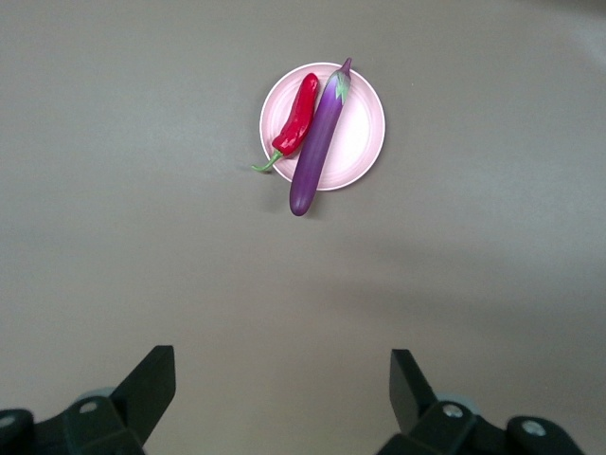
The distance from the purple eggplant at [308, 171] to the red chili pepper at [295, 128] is 0.070 m.
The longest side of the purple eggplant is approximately 0.233 m.
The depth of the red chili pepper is 0.563 m.
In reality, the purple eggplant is 0.034 m wide.
